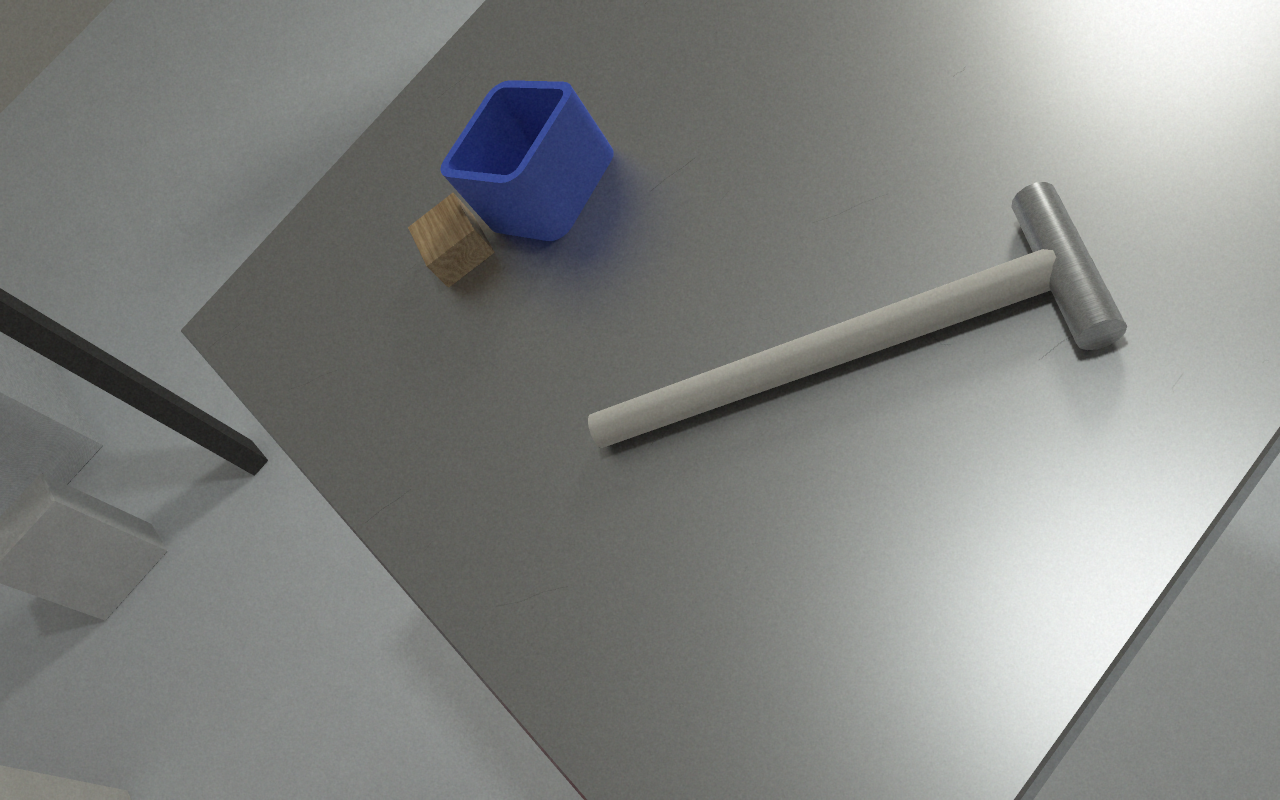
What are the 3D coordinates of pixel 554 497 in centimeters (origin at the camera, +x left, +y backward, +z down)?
(5.9, -64.7, 6.8)

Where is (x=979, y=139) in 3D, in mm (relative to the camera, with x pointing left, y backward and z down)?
(-232, -638, -178)

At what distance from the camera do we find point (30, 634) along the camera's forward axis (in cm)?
215.6

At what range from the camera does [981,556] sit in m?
0.498

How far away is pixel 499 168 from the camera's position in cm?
82.3

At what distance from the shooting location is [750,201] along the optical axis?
70.5cm

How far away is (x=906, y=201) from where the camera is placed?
2.097 feet

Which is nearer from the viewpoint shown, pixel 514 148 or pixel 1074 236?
pixel 1074 236

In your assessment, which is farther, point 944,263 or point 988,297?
point 944,263

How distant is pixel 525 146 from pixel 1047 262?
47.7cm

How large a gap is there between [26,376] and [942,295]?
260.6 centimetres

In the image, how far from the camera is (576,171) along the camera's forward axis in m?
0.772

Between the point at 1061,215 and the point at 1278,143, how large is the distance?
5.01 inches

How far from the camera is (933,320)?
1.842 feet

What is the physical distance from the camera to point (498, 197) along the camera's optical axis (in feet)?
2.482

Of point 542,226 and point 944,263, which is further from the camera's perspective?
point 542,226

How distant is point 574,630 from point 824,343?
0.239m

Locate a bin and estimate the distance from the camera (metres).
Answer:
(545,169), 0.744 metres
